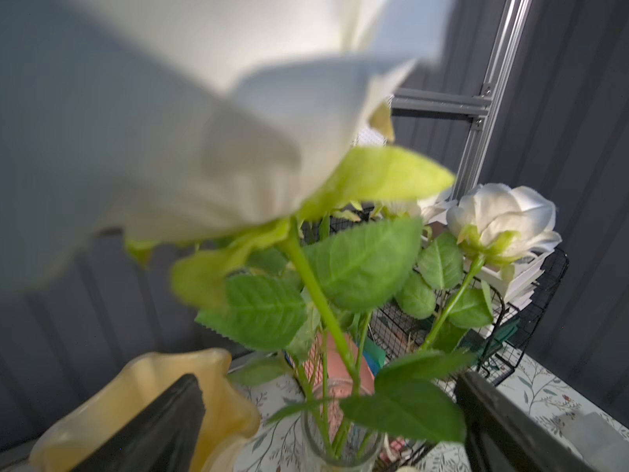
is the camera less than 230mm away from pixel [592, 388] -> No
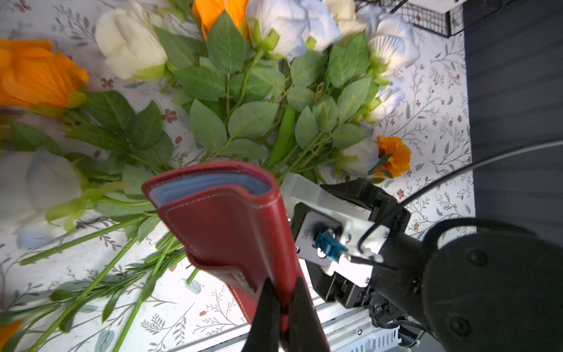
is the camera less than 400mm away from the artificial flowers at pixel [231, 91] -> Yes
